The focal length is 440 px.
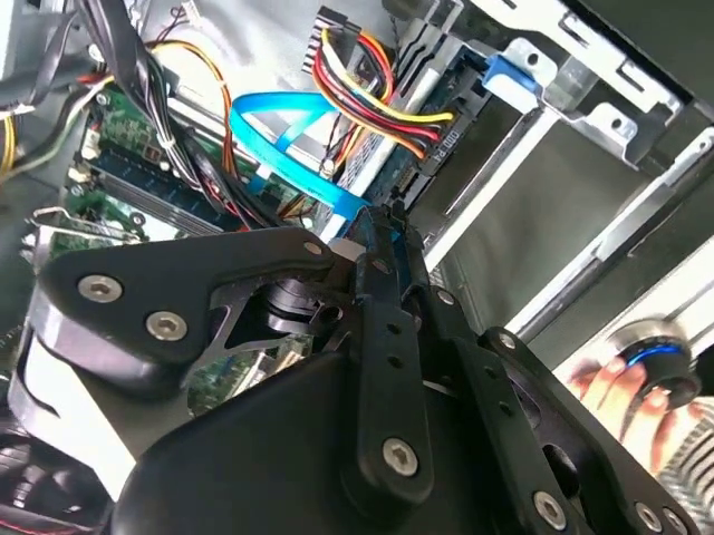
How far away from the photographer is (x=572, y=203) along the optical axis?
0.205m

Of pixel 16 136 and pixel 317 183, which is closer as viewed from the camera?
pixel 317 183

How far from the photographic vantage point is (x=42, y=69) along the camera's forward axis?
0.200 metres

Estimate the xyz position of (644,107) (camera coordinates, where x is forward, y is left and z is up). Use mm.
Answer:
(128, -84, 46)

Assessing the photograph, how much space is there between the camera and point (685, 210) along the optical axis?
0.457 ft

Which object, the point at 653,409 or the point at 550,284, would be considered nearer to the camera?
the point at 550,284

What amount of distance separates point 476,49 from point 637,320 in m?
0.344

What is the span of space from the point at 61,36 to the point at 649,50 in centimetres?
22.7

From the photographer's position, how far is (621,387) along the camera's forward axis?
1.193 feet

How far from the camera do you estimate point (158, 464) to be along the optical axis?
5.4 centimetres

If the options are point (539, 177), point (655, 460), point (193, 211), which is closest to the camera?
point (539, 177)

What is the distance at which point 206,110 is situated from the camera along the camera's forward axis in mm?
290

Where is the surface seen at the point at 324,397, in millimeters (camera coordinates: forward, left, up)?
(76, 5, -23)

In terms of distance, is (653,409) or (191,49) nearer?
(191,49)

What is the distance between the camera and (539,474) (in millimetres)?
71

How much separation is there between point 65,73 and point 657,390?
454 mm

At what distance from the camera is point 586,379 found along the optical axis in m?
0.402

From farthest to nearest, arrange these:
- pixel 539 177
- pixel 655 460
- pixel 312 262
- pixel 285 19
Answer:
pixel 655 460
pixel 285 19
pixel 539 177
pixel 312 262

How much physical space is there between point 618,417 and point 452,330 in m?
0.335

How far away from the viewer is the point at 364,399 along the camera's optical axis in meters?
0.070

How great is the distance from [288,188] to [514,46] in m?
0.202

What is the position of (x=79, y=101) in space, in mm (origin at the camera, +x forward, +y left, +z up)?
(270, 169, 101)
